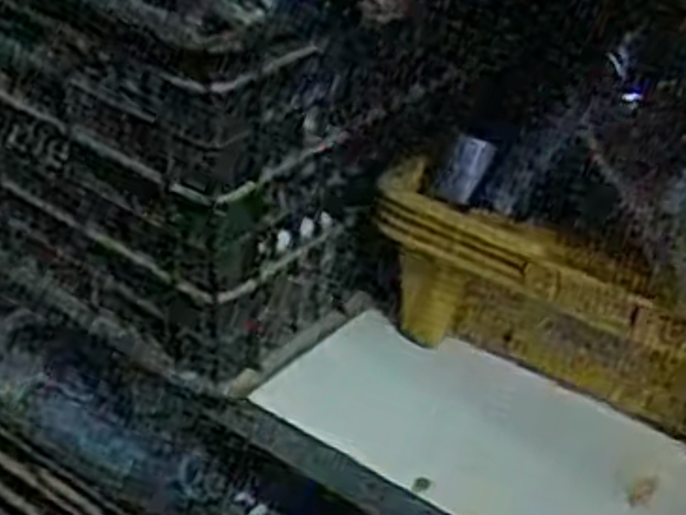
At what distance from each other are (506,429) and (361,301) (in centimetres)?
15.6

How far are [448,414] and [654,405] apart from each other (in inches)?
5.68

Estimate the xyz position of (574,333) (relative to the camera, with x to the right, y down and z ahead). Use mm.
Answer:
(155, 51, 785)

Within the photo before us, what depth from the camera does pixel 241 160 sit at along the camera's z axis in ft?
2.502

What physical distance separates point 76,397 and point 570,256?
0.488 metres

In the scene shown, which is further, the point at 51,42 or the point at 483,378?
the point at 483,378

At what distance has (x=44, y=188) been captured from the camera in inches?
34.50

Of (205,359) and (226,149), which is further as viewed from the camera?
(205,359)

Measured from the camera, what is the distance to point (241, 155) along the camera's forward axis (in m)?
0.758

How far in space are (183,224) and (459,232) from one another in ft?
0.593

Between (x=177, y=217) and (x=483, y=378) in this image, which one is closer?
(x=177, y=217)

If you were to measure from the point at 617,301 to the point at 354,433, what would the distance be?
203 millimetres

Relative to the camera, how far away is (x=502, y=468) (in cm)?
79.6

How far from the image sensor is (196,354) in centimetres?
83.7

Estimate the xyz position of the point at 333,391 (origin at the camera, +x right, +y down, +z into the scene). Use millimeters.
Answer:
(-6, 93, 835)

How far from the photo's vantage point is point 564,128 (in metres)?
0.810

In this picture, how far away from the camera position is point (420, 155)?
86.0cm

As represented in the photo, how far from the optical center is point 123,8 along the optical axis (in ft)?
2.639

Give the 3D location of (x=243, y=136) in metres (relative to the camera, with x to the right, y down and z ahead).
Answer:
(-0.062, -0.076, 0.752)

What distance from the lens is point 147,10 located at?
80.2 cm

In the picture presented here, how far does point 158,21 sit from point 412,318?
283 mm
